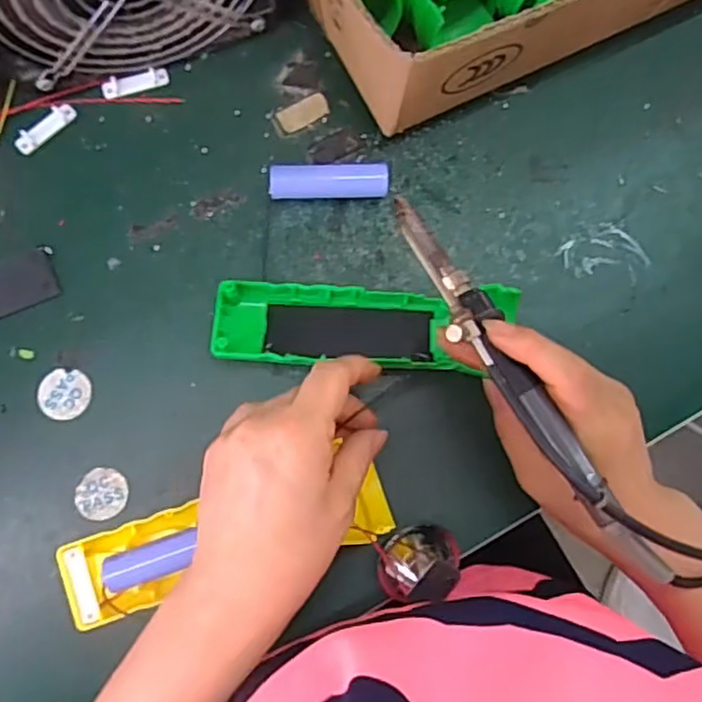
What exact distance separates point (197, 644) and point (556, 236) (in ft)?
0.936

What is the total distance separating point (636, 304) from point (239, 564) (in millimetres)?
272

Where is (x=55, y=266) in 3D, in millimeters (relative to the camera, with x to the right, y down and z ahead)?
(-163, -47, 367)

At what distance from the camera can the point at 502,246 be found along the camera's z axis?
38.6 centimetres

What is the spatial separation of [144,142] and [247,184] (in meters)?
0.064

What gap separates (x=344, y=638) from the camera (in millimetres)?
239

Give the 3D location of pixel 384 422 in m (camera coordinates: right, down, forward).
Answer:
(0.019, 0.041, 0.379)

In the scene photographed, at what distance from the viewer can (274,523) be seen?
0.854 feet

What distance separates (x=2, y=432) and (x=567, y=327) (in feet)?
1.029

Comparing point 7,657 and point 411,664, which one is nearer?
point 411,664

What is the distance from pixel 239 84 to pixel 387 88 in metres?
0.097

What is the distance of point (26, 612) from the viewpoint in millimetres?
339

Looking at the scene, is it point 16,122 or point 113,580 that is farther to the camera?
point 16,122

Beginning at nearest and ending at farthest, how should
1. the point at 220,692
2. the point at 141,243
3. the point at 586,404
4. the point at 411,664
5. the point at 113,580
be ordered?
the point at 411,664, the point at 220,692, the point at 586,404, the point at 113,580, the point at 141,243

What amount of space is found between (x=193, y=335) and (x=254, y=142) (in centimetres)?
11.7

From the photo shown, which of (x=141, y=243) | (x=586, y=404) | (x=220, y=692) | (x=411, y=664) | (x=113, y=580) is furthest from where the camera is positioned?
(x=141, y=243)

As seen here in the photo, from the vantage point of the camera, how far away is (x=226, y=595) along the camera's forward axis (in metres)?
0.257

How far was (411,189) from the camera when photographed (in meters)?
0.388

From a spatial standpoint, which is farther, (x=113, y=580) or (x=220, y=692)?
(x=113, y=580)

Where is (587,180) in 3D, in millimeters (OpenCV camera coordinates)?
(140, -101, 396)

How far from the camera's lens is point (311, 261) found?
0.378 m

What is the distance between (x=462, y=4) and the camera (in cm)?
35.3

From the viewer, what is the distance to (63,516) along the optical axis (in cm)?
34.8
